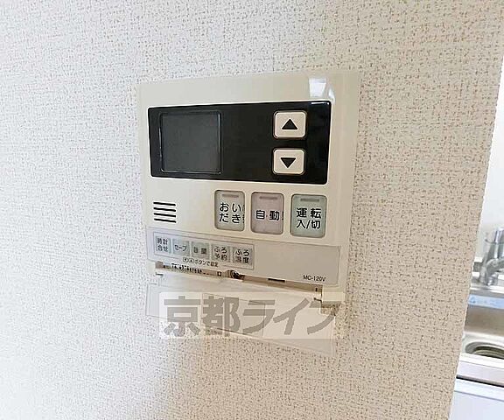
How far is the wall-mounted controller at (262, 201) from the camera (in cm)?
17.1
